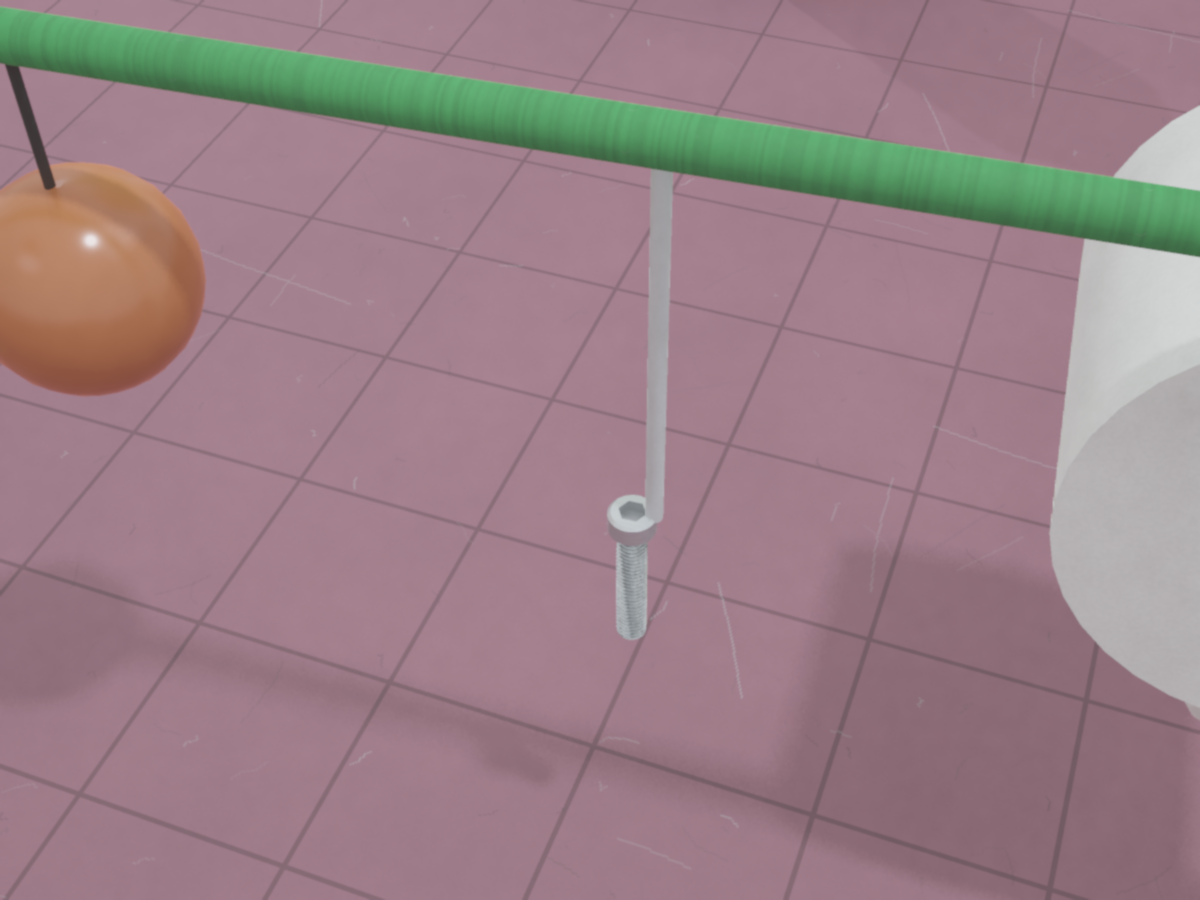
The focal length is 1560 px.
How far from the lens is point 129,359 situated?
0.914 ft

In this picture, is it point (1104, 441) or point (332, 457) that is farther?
point (332, 457)

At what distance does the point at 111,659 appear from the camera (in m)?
0.40

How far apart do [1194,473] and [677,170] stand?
0.307 ft

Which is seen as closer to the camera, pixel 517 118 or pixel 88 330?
pixel 517 118

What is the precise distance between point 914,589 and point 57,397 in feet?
0.83

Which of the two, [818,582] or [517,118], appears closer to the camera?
[517,118]

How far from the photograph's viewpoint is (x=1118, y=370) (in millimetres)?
248

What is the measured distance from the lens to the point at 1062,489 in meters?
0.25

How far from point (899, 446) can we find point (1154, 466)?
202mm

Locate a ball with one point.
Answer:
(95, 280)

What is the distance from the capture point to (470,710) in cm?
38.3

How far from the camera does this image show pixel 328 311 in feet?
1.61

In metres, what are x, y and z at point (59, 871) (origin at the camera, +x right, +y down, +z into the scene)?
(-0.122, 0.095, 0.354)

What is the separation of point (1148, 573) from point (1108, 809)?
0.408 feet

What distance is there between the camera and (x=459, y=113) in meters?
0.23

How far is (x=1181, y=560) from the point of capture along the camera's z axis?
0.836 ft

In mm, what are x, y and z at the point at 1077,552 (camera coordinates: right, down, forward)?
(79, 17, 260)
